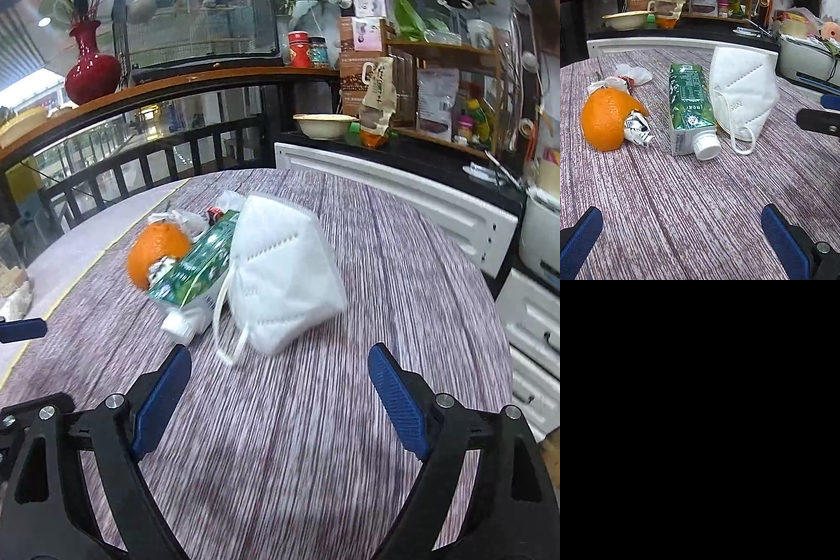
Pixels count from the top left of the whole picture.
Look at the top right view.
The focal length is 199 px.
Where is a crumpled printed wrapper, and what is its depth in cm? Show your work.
Pixel: (638, 128)
Opposite edges: (632, 142), (644, 117)
Span in pixels = √((644 − 632)² + (142 − 117)²) = 28 px
True span ≈ 3.3 cm
Depth = focal length × true span / span in pixels = 199 × 3.3 / 28 = 23.5 cm
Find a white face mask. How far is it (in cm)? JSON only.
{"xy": [746, 89], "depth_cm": 22.2}
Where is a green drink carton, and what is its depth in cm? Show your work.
Pixel: (689, 108)
Opposite edges: (670, 112), (712, 111)
Span in pixels = √((712 − 670)² + (112 − 111)²) = 42 px
True span ≈ 4.4 cm
Depth = focal length × true span / span in pixels = 199 × 4.4 / 42 = 20.8 cm
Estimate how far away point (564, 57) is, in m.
1.125
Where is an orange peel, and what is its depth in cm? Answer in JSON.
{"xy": [606, 118], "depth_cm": 21.4}
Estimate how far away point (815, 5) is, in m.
0.598
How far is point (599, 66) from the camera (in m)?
0.446
